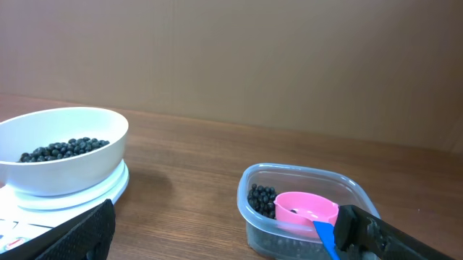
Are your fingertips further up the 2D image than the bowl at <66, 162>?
no
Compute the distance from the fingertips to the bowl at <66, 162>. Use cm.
24.0
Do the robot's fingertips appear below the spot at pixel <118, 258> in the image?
no
